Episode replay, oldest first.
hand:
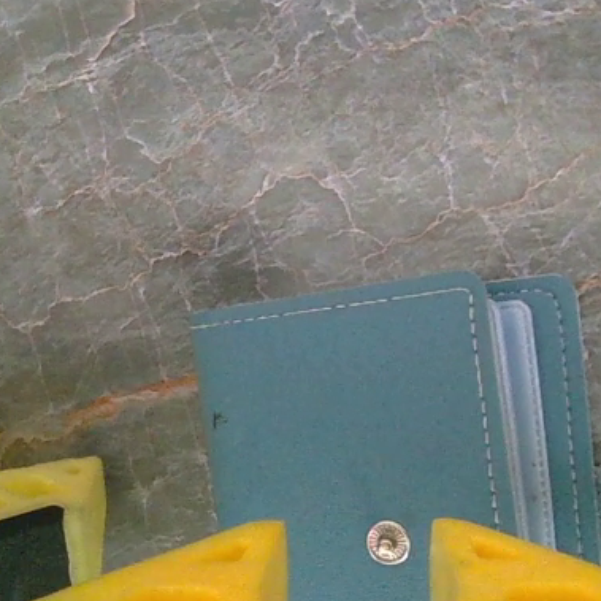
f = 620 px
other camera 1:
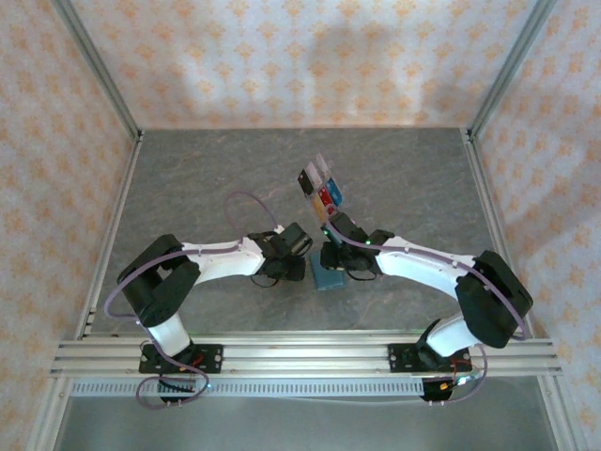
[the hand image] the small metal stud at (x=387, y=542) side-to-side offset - 0.6cm to the right
